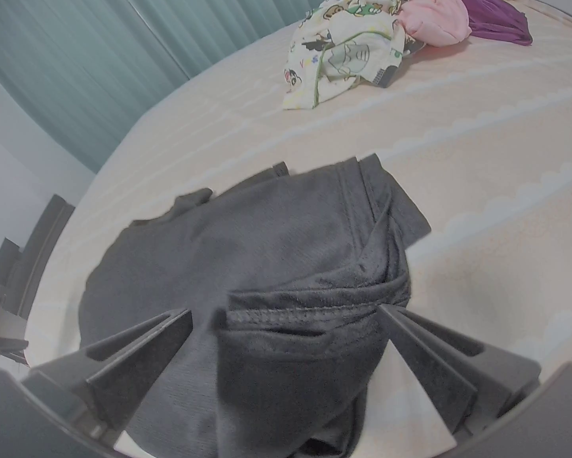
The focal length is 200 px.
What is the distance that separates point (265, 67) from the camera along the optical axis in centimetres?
39.3

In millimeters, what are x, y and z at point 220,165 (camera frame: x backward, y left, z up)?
(-234, 79, 76)

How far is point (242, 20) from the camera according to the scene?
35.87 inches

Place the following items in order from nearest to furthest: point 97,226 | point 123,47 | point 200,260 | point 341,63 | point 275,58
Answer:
1. point 200,260
2. point 341,63
3. point 97,226
4. point 275,58
5. point 123,47

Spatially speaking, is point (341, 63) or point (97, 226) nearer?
point (341, 63)

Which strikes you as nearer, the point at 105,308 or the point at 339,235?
the point at 339,235

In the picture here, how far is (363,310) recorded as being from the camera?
9.6 centimetres

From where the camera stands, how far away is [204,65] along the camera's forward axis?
1.139 metres

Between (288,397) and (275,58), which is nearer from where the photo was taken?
(288,397)

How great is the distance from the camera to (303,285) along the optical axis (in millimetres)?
108

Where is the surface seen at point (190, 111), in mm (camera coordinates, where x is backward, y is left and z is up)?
(-447, 247, 298)

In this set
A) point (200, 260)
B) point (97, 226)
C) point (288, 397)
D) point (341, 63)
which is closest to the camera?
point (288, 397)

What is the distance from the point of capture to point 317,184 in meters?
0.135

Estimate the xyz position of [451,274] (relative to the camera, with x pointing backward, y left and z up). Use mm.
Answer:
(-90, -87, -26)

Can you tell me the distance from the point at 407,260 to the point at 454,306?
35mm

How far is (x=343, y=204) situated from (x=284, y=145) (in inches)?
4.32

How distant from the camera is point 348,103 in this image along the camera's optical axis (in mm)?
194

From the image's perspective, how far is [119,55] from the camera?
0.903 m

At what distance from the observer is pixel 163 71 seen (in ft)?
3.632

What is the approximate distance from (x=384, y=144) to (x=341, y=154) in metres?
0.037

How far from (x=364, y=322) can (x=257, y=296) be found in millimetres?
57

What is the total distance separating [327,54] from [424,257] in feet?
0.783

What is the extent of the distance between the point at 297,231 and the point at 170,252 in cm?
11.4
